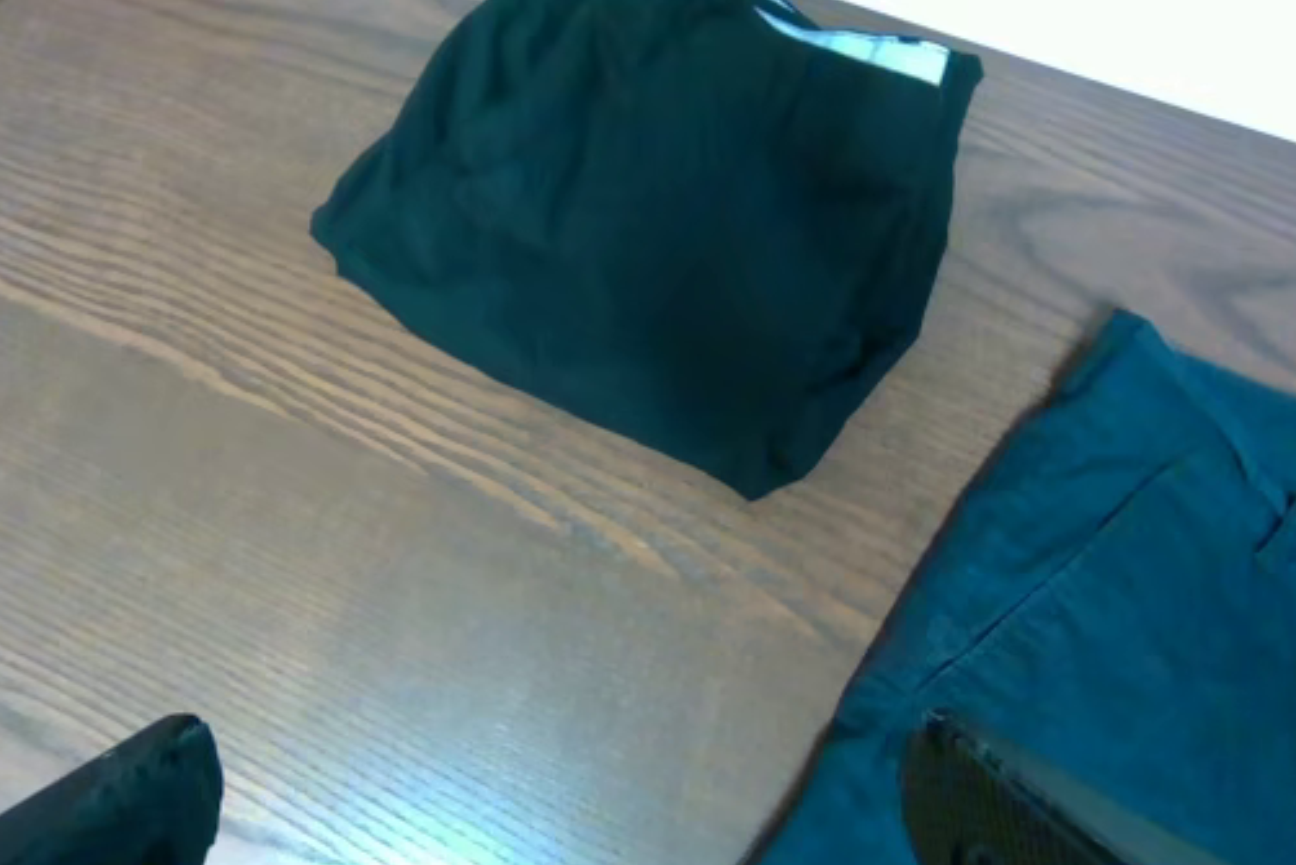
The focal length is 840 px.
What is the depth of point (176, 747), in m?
0.087
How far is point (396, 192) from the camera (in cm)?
42.2
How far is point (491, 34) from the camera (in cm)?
43.2
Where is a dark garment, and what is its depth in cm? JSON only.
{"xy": [638, 215], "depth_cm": 42.5}
